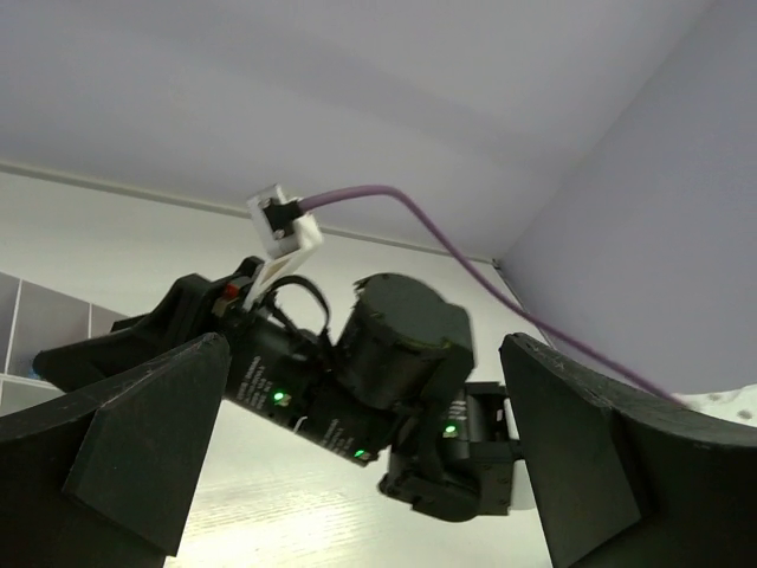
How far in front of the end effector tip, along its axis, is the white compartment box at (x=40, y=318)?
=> About 14.7 centimetres.
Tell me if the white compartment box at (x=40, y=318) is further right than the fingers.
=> No
